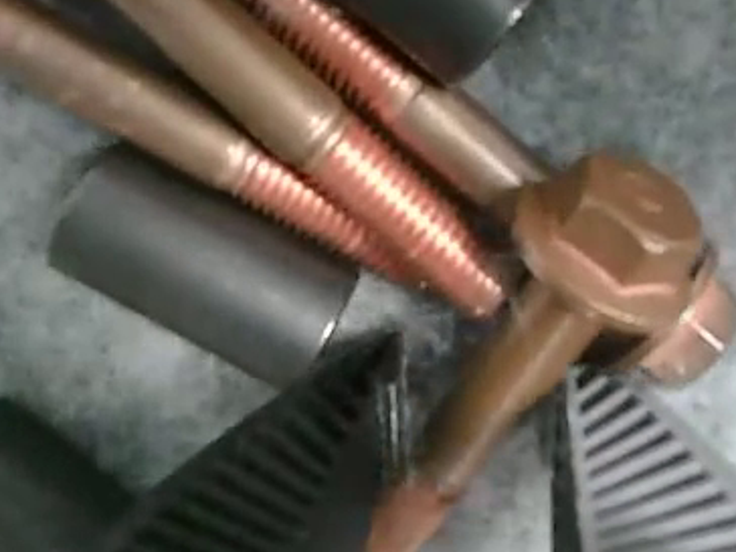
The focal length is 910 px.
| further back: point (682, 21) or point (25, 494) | point (25, 494) |
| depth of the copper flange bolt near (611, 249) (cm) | 8.9 |
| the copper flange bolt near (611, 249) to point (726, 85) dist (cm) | 2.7 |
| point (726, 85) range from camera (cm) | 9.9 |
